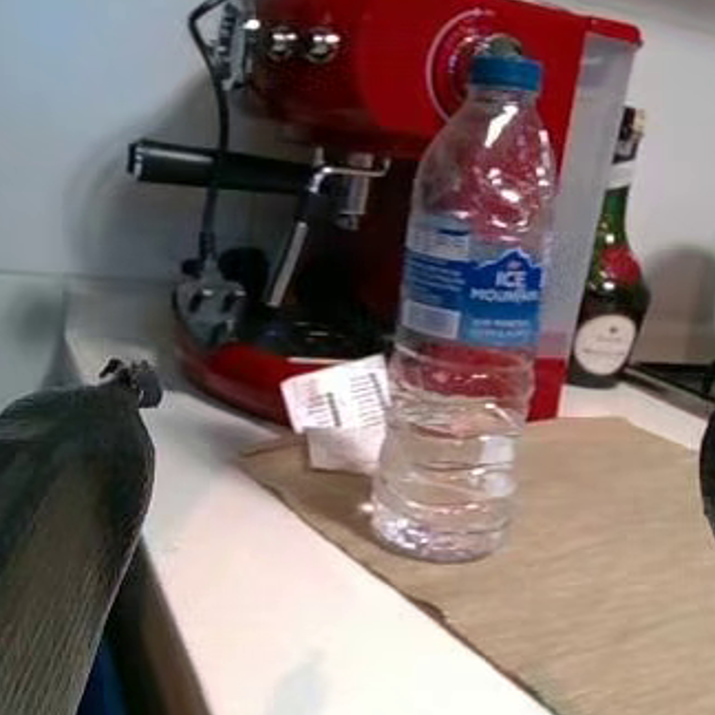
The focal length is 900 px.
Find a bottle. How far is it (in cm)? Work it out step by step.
Location: (468, 340)
Edge pixels: (401, 290), (541, 313)
Apparent size = sqrt((541 - 401)**2 + (313 - 290)**2) = 142 px
Real size ~ 5.9 cm
Depth = focal length * real size / apparent size = 900 * 5.9 / 142 = 37.4 cm
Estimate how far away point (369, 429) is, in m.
0.53
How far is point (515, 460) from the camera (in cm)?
40.8
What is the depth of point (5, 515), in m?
0.07
